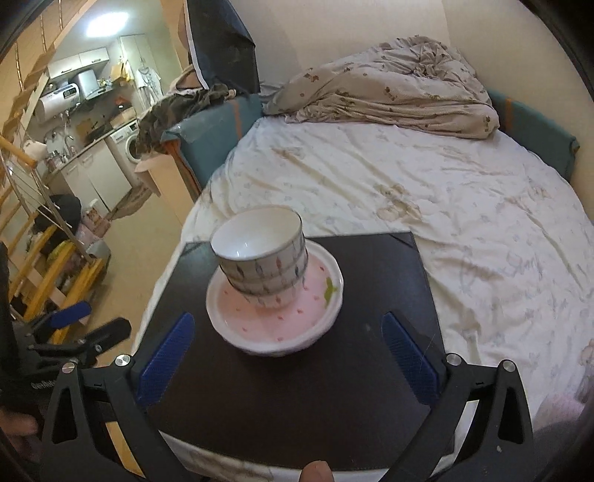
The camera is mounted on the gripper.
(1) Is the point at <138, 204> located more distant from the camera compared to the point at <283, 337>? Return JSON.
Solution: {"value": true}
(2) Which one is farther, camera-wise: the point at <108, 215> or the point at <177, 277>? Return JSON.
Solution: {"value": "point at <108, 215>"}
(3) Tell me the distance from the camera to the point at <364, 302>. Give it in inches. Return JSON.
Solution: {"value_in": 12.6}
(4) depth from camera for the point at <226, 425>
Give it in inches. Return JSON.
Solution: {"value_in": 8.8}
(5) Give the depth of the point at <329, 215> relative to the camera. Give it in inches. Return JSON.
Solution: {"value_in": 18.9}
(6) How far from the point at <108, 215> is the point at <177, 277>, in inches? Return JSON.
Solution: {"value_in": 92.5}
